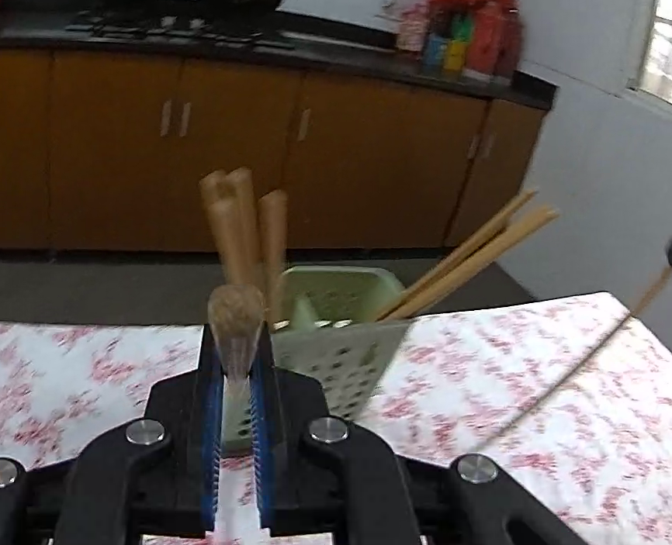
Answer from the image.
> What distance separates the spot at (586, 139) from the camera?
Roughly 1.718 meters.
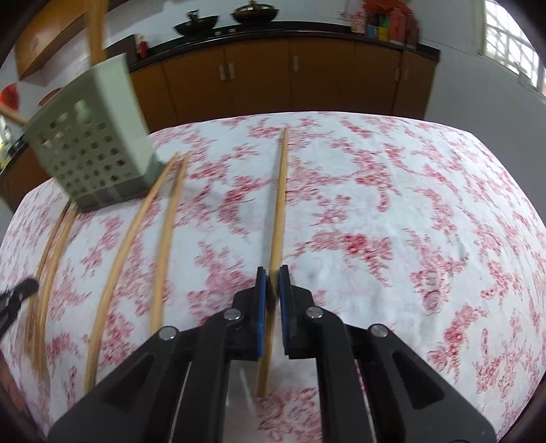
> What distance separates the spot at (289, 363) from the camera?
Roughly 0.096 meters.
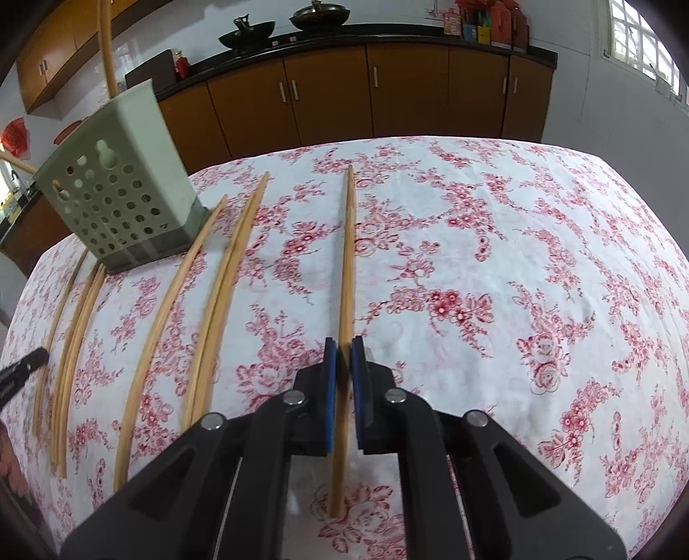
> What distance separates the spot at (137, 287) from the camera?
Roughly 0.175 meters.
